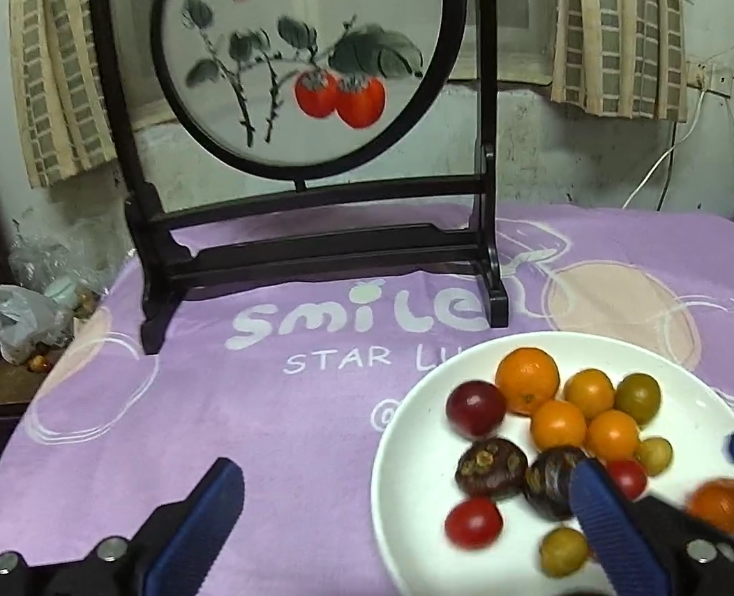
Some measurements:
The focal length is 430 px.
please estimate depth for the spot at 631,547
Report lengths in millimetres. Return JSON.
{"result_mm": 66}
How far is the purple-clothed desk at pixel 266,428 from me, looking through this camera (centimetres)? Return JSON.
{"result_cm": 28.9}
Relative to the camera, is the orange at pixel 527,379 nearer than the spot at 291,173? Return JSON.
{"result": true}
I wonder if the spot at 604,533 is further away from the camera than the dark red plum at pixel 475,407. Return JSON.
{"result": false}
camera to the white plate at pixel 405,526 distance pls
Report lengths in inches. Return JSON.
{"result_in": 8.0}
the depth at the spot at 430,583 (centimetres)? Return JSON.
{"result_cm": 17.6}
